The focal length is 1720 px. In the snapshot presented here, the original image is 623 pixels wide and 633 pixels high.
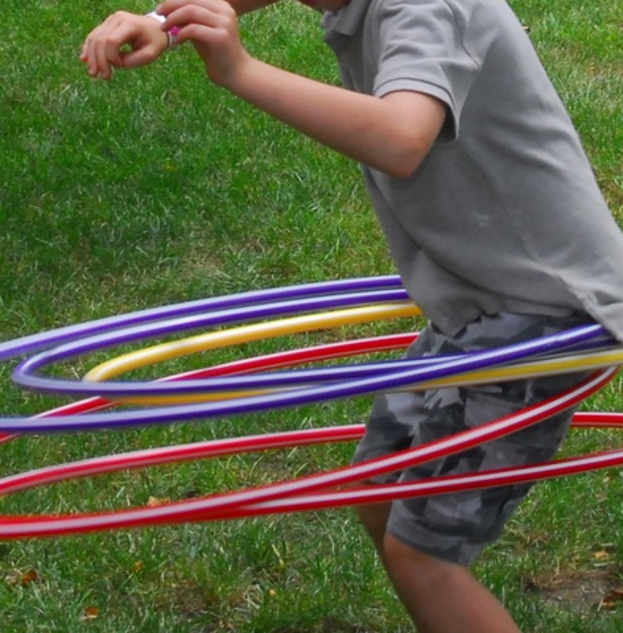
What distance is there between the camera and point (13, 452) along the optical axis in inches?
185

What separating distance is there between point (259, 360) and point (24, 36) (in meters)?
4.17

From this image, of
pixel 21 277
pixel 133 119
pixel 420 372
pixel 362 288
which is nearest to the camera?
pixel 420 372

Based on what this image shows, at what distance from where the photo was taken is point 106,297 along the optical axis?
18.4ft

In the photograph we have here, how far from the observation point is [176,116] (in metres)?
6.88

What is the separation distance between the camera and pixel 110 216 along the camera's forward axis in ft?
20.0

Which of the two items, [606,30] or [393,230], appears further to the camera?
[606,30]

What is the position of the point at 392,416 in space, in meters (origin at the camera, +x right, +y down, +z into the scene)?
(0.15, 0.19, 3.20)

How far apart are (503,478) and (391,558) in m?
0.29

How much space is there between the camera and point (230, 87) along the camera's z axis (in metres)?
2.64

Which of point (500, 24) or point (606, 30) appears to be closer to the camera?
point (500, 24)

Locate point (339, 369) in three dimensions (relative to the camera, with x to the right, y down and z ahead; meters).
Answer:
(0.05, 0.09, 3.04)

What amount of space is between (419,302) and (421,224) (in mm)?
212

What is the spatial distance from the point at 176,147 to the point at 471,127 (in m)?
3.84

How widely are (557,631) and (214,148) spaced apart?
3.15m

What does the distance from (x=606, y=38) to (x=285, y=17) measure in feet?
4.82

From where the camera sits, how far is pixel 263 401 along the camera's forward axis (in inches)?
108

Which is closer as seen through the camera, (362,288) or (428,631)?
(428,631)

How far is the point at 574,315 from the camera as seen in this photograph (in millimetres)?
2972

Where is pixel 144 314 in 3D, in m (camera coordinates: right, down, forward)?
(-0.36, 0.00, 3.68)

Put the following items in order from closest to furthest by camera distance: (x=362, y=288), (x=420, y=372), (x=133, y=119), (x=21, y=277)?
(x=420, y=372), (x=362, y=288), (x=21, y=277), (x=133, y=119)

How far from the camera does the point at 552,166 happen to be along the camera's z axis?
9.74 feet

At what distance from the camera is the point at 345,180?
6.31 m
